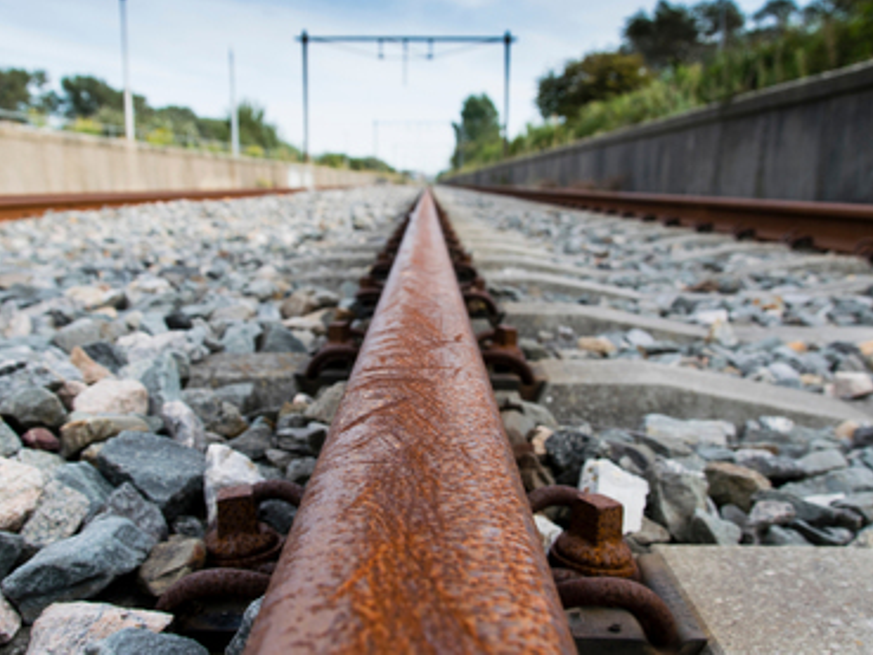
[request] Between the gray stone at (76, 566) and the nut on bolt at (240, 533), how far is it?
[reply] approx 0.068 meters
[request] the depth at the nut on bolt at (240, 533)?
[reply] Approximately 0.341 meters.
